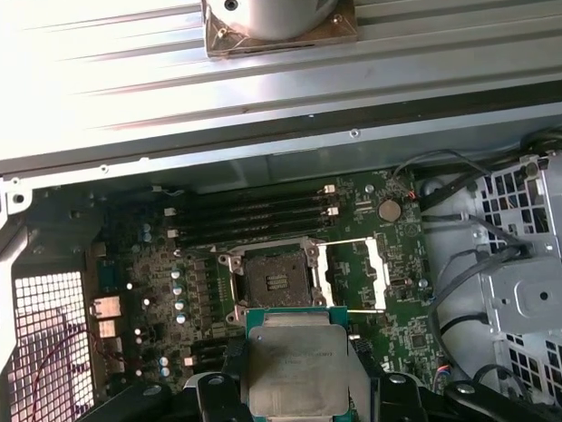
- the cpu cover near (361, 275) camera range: 13 inches
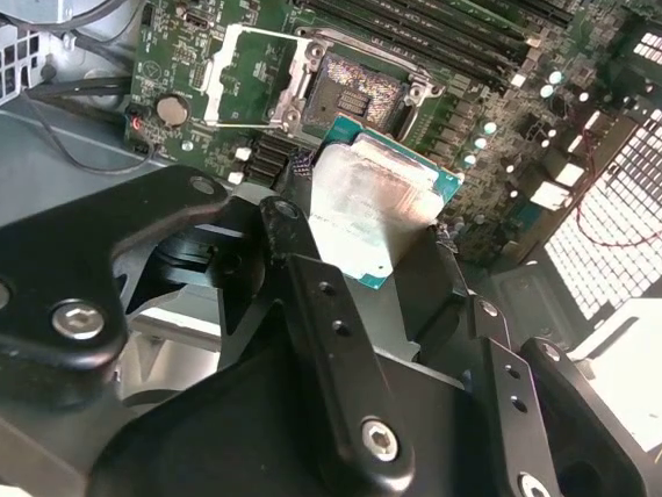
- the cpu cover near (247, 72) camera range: 12 inches
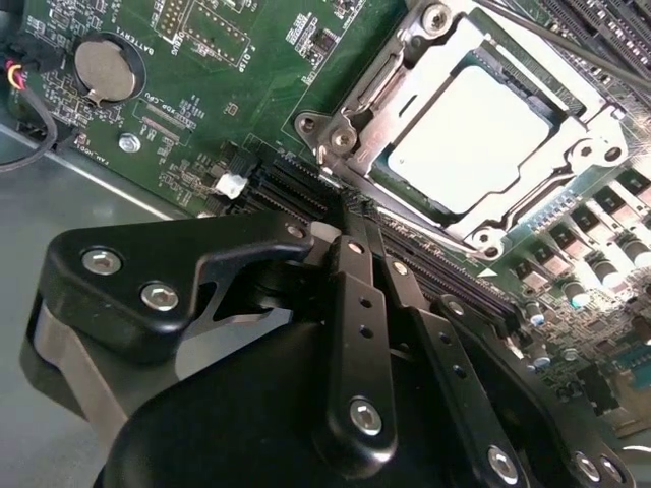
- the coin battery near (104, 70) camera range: 5 inches
